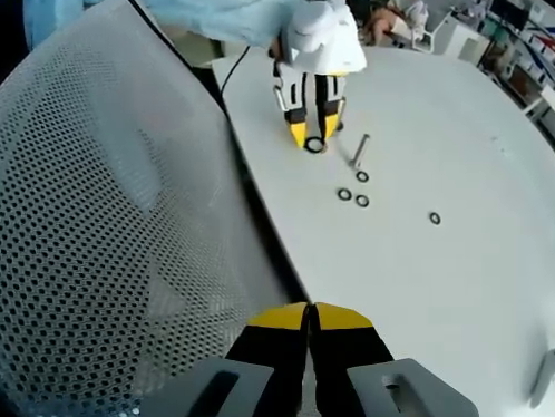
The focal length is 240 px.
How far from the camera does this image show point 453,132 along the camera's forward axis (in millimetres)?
384

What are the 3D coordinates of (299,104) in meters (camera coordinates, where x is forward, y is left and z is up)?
(0.270, -0.026, 0.129)

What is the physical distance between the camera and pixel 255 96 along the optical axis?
397mm

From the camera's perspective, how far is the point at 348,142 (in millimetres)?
345

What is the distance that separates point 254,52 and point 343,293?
562 mm

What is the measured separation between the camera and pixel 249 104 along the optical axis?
0.384 m

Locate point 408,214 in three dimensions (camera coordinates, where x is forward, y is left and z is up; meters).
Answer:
(0.288, -0.179, -0.010)

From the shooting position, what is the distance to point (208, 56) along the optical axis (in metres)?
1.969

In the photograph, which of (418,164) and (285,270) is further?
(418,164)

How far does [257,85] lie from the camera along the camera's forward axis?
416mm

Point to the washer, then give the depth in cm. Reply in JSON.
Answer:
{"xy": [313, 144], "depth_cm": 34.1}

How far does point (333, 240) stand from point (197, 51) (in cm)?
263.0

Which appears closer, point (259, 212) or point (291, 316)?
point (291, 316)

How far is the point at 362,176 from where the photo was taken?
315 millimetres

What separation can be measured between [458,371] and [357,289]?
0.202 m

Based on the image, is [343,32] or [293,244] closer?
[343,32]

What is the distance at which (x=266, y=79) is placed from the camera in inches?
16.81

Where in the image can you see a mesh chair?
(94, 244)

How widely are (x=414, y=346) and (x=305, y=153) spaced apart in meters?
0.298
